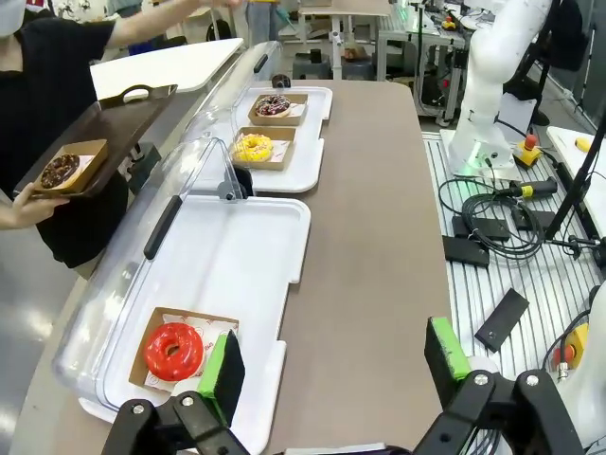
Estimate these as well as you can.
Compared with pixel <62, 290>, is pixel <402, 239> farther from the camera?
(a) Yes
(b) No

b

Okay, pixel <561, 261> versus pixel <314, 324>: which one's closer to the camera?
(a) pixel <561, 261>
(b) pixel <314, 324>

b

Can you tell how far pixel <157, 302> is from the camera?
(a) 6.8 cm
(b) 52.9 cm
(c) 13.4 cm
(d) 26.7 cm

b

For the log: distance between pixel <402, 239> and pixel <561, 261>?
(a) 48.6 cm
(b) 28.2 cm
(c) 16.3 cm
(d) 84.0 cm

a

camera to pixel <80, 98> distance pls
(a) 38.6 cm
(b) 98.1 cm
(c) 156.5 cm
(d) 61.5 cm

d

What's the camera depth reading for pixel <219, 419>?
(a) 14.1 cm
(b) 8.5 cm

b

